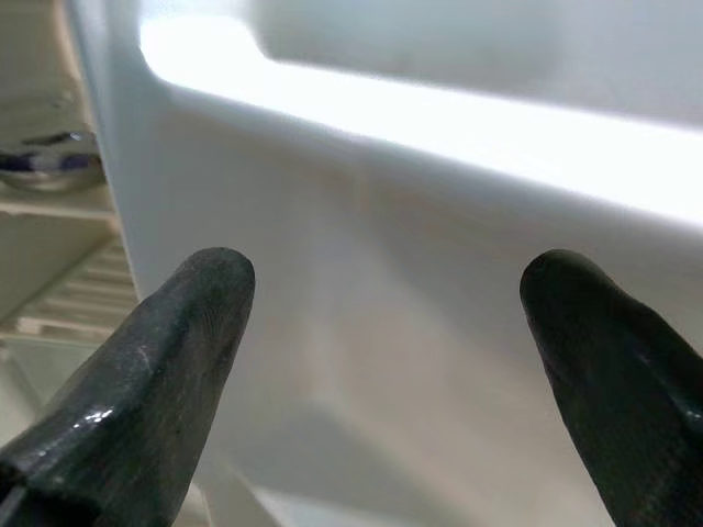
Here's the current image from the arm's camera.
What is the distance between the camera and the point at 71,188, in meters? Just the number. 0.479
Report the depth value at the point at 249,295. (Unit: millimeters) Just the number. 98
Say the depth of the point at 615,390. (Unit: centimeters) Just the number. 6.8
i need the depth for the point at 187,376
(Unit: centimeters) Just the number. 6.6
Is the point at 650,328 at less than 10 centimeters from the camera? yep
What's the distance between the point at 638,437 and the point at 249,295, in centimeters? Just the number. 7.4
